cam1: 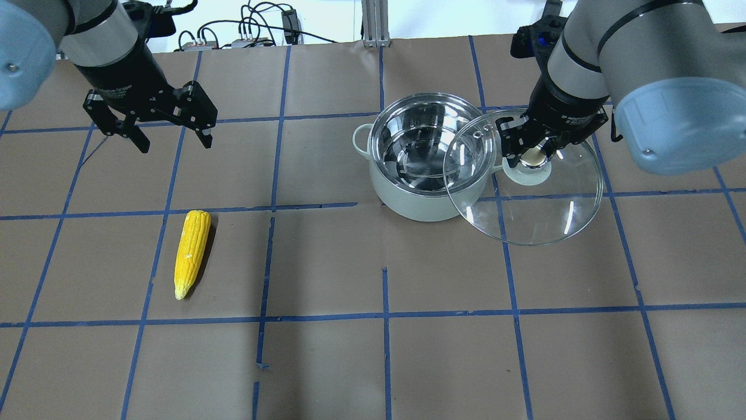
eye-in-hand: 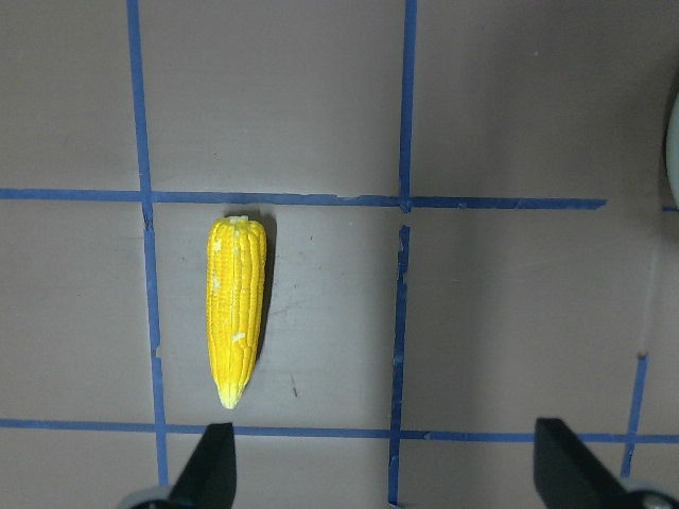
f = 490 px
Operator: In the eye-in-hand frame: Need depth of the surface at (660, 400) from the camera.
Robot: ~19.3 inches.
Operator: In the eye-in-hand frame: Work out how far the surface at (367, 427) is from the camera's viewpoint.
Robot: ~19.7 inches.
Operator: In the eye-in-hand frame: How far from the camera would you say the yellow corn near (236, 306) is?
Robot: ~16.8 inches.
